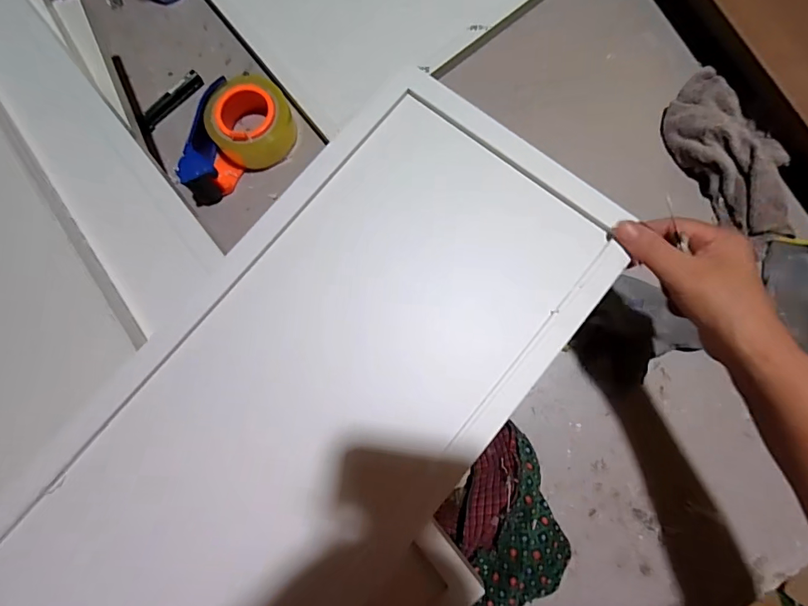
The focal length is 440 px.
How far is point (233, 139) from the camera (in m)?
0.53
